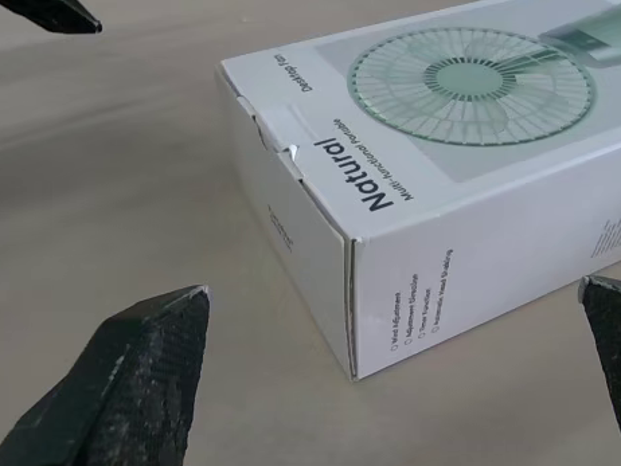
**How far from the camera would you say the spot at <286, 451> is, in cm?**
20.3

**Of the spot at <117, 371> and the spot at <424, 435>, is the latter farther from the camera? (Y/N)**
Y.

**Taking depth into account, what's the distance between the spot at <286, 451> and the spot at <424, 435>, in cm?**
5.4

